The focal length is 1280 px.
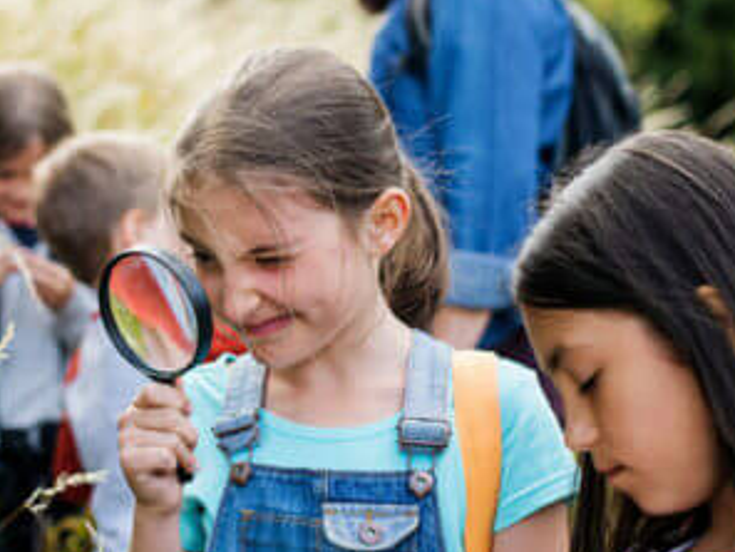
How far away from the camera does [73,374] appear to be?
306 cm

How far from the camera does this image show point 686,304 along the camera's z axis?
1.67 m

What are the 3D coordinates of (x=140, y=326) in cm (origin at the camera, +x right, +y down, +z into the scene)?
(-35, 8, 197)

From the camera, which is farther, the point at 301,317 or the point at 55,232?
the point at 55,232

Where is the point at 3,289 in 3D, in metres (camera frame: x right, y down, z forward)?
(-0.98, 0.04, 3.38)

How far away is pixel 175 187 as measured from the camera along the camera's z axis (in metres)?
2.07

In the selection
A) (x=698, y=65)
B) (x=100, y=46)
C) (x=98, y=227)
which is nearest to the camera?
(x=98, y=227)

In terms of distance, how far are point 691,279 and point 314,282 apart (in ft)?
1.90

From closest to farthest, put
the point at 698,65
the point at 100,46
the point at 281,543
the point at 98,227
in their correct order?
the point at 281,543, the point at 98,227, the point at 100,46, the point at 698,65

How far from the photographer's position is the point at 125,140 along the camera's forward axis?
3116mm

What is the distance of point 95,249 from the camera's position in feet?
10.00

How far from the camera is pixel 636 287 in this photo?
5.46ft

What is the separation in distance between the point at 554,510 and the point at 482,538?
0.14 metres

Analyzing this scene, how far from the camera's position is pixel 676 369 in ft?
5.49

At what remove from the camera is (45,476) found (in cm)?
344

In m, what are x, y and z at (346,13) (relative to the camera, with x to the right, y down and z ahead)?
(-0.14, -1.72, 8.44)

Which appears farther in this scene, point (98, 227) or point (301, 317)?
point (98, 227)

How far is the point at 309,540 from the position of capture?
1.96 metres

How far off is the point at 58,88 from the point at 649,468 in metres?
2.48

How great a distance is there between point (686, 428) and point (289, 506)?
2.01 ft

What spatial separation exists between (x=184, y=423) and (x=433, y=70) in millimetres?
1634

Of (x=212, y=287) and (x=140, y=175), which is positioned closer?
(x=212, y=287)

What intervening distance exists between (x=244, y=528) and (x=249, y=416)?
0.17 meters
